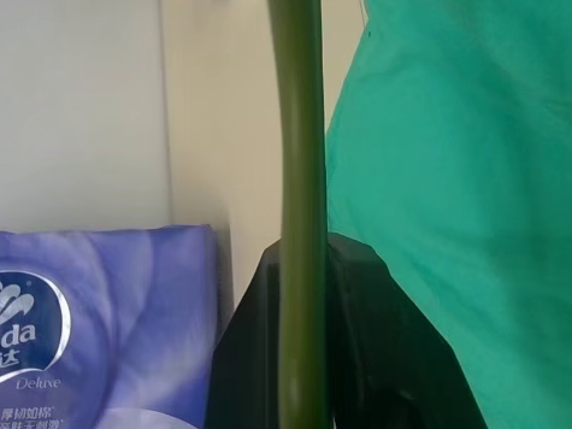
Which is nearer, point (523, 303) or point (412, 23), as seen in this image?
point (523, 303)

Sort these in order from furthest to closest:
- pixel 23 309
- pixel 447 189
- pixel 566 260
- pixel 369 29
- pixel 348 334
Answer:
pixel 23 309
pixel 369 29
pixel 447 189
pixel 566 260
pixel 348 334

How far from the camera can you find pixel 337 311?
2.72 inches

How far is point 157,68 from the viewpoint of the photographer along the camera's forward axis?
0.653 metres

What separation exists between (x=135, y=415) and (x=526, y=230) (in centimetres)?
34.3

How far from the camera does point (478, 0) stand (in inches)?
6.81

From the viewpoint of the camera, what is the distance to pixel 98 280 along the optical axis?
40.5 centimetres

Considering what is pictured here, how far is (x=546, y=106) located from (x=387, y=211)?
0.306 ft

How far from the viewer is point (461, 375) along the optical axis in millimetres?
64

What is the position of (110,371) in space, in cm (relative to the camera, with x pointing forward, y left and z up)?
(39.2, 14.7, -13.2)

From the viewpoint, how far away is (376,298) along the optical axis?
0.070 meters

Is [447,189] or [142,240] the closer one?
[447,189]

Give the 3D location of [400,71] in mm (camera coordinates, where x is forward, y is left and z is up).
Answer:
(219, -53, 66)

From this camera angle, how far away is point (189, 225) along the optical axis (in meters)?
0.418

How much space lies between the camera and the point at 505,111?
170mm

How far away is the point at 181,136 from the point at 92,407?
326mm

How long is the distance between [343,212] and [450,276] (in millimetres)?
84

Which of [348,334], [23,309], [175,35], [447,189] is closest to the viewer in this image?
[348,334]

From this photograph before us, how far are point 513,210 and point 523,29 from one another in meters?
0.062

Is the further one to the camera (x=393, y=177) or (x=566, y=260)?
(x=393, y=177)

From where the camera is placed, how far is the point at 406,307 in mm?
70

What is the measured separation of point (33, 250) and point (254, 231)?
0.649 ft

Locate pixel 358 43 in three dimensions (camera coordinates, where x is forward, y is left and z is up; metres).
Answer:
(0.251, -0.038, 0.091)
